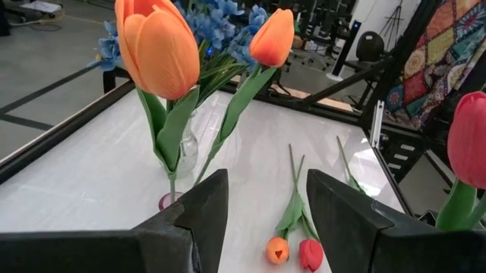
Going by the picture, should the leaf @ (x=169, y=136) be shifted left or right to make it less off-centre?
right
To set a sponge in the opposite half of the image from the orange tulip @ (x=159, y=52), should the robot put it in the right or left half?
right
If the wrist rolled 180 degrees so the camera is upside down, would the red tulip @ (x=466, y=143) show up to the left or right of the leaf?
left
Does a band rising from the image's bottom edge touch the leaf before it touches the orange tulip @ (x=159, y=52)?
yes
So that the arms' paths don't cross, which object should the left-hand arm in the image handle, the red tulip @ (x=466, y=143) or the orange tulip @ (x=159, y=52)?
the orange tulip
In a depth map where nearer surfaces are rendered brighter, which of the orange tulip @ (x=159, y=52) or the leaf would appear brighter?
the orange tulip
